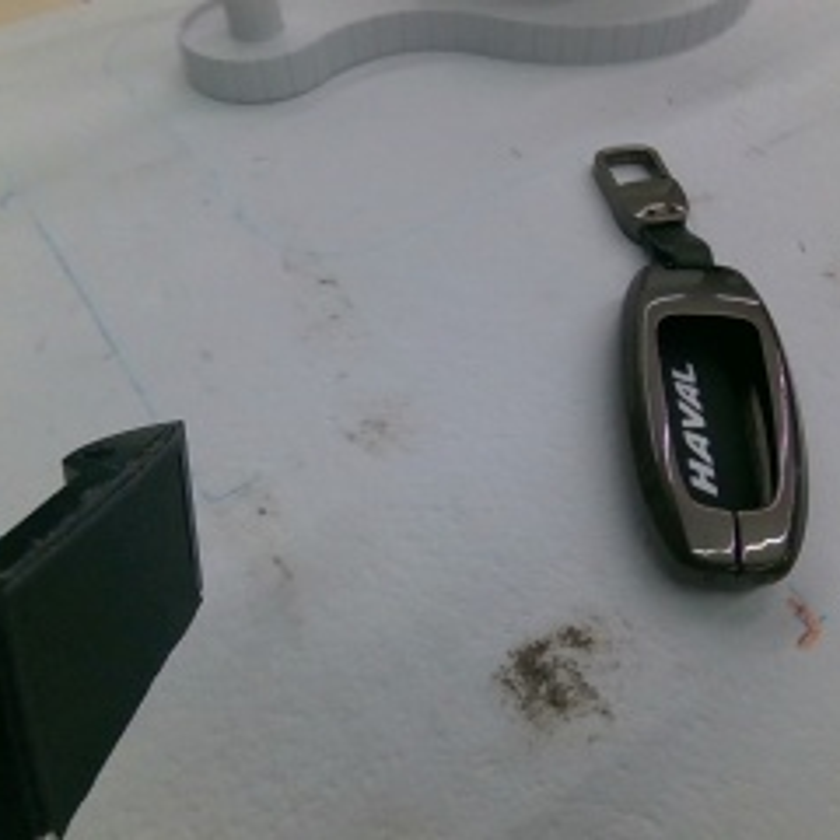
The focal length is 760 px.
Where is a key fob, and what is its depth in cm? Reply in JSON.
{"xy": [712, 393], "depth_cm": 18.2}
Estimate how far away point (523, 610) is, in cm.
16.4
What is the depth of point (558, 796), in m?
0.143
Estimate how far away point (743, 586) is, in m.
0.167
